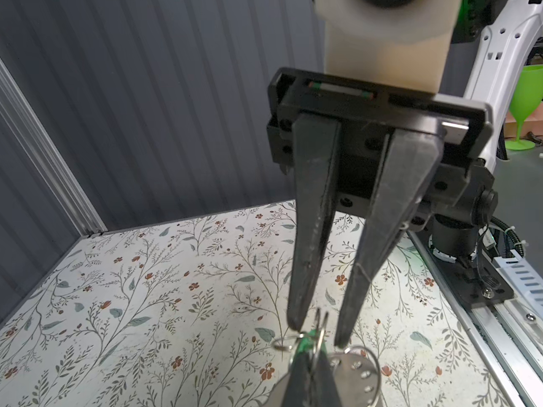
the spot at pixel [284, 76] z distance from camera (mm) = 136
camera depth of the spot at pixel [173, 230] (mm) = 667
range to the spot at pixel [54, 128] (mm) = 683
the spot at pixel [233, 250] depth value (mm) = 559
